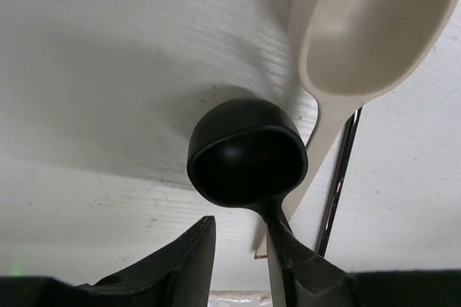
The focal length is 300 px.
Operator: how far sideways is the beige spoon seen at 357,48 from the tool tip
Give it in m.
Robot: It comes to 0.04 m right.
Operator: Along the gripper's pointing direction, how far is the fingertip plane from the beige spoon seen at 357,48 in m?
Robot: I'd say 0.02 m.
